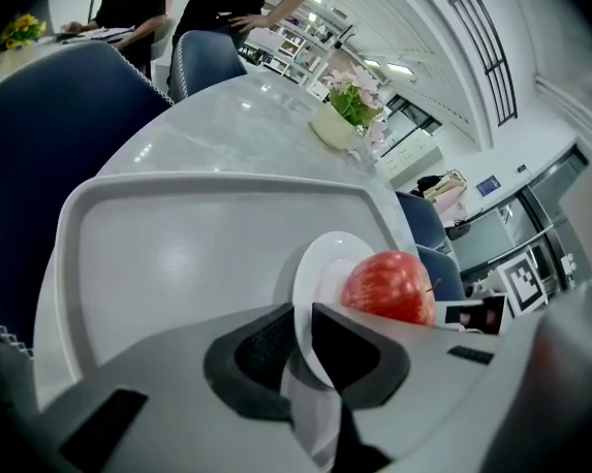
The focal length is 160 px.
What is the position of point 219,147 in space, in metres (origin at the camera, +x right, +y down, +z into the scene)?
(-0.097, -0.111, 0.169)

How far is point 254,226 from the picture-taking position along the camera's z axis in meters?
0.14

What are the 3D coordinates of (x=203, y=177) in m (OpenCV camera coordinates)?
(-0.073, -0.045, 0.107)

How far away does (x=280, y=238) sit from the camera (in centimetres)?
14.6

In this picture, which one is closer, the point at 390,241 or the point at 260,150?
the point at 260,150

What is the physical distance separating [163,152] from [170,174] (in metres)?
0.07

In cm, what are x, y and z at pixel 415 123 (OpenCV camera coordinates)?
(366.9, -345.5, 336.0)

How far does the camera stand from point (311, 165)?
26.8 centimetres

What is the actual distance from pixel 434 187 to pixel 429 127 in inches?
102.88

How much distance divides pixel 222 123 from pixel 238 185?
149mm

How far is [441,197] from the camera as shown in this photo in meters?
2.13

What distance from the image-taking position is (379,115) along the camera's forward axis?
0.937ft

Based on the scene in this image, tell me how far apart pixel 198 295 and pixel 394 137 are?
547.8cm

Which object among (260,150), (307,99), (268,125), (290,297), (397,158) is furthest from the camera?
(397,158)

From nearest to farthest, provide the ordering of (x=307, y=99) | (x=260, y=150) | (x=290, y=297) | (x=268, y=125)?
(x=290, y=297) < (x=260, y=150) < (x=268, y=125) < (x=307, y=99)

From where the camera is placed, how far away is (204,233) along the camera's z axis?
0.11 meters

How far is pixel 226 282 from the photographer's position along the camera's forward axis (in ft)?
0.34

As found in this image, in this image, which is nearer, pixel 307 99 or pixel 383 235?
pixel 383 235

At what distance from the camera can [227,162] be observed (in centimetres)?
16.7

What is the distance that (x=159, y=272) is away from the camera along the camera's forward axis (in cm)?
8.2

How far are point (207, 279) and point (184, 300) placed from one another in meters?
0.02

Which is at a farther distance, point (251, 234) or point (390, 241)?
point (390, 241)

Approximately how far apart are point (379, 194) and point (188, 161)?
471mm
